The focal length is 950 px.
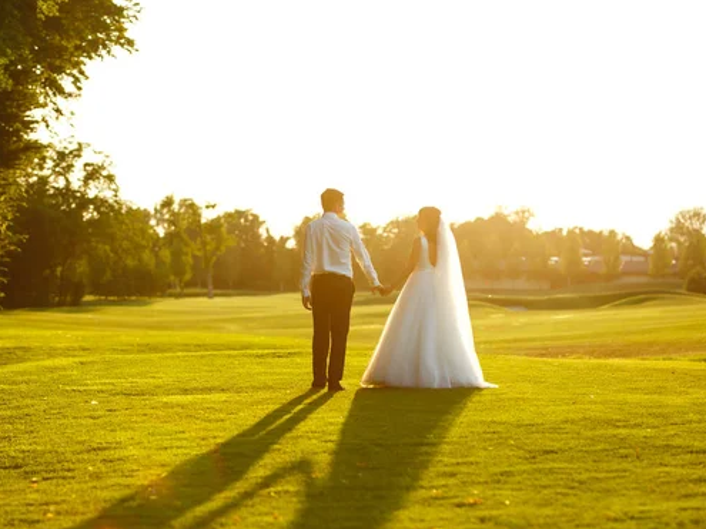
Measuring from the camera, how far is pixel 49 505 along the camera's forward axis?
7778mm

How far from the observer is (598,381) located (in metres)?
15.4

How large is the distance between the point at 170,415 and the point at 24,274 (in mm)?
63883

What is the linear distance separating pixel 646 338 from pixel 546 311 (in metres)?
34.1

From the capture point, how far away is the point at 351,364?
63.8ft

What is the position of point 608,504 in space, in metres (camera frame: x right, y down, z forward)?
(1.95, 1.83, 7.36)

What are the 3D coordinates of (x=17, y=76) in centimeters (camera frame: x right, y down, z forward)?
(-982, -551, 2769)

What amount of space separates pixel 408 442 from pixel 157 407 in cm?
438

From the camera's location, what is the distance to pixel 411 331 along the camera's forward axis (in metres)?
14.3

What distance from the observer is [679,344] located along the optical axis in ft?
101

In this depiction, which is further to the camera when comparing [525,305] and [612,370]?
[525,305]

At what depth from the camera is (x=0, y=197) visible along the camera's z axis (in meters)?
30.8

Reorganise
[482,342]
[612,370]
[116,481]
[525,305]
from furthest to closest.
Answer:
[525,305], [482,342], [612,370], [116,481]

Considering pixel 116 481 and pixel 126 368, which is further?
pixel 126 368

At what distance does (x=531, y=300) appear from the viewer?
77.0 metres

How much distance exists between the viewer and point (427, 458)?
8994mm

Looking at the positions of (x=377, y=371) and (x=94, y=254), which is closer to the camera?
(x=377, y=371)

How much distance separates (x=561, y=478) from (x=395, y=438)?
89.0 inches

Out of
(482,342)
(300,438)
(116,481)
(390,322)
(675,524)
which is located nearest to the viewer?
(675,524)

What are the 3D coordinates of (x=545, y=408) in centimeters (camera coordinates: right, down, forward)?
(240, 180, 1198)

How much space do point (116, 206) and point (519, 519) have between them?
69619 mm

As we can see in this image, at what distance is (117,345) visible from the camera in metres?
26.2

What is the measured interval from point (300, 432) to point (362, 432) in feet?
2.28
